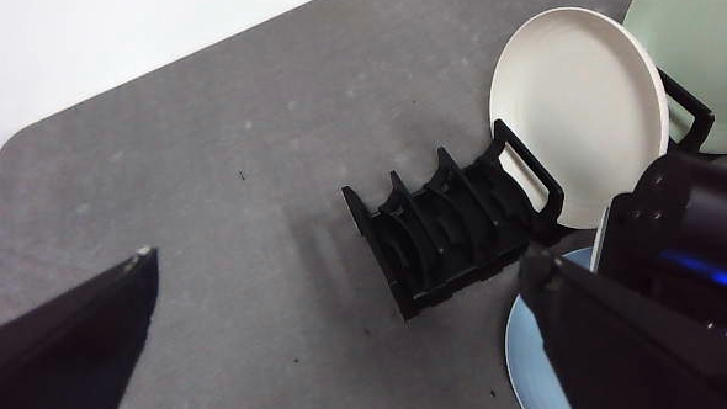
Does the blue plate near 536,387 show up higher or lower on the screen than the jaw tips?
lower
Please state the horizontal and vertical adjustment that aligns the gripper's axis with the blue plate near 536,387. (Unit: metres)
right by 0.163 metres / down by 0.279 metres
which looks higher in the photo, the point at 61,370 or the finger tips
the finger tips
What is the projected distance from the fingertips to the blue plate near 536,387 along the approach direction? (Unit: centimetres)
~25.7 centimetres
